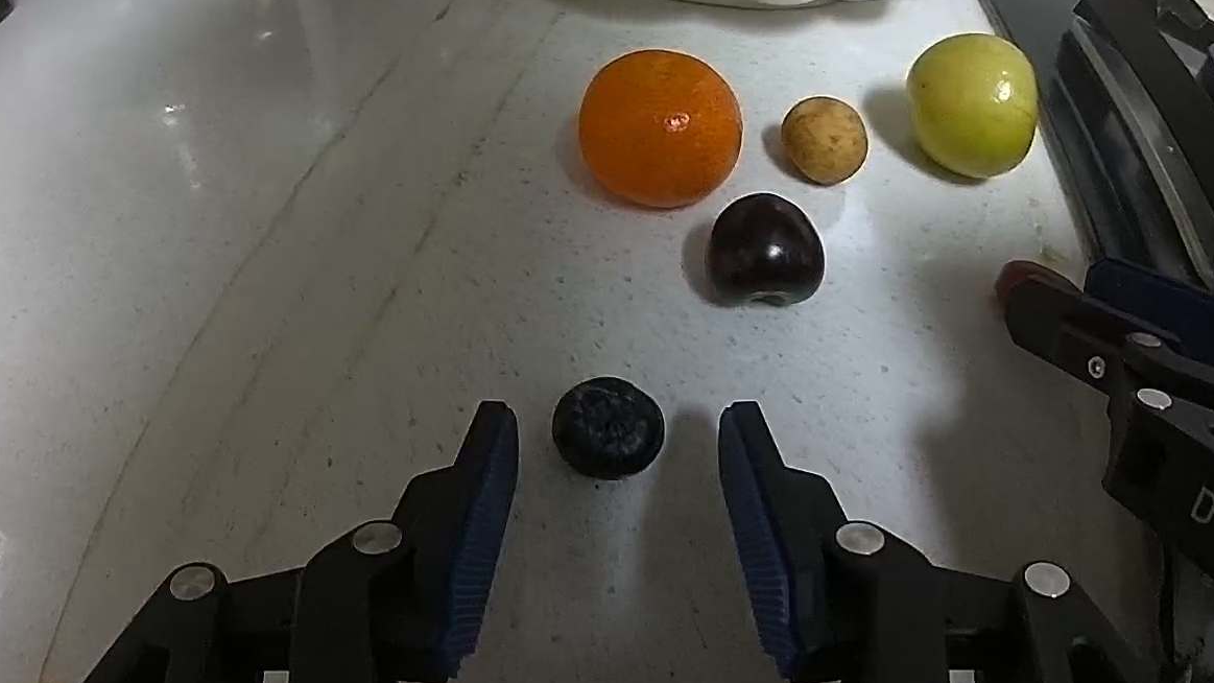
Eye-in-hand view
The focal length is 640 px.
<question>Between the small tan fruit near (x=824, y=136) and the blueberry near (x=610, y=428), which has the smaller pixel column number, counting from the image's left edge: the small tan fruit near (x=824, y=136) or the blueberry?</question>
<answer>The blueberry.</answer>
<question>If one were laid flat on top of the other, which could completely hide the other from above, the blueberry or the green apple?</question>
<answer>The green apple.</answer>
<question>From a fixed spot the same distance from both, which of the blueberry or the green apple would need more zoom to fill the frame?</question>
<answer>The blueberry.</answer>
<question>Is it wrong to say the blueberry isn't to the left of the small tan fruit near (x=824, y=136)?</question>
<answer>Yes.</answer>
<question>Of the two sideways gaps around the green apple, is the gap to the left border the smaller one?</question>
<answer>No.</answer>
